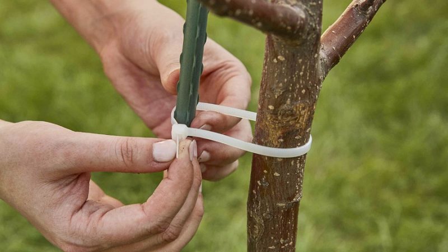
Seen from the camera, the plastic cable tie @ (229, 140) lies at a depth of 57 cm.
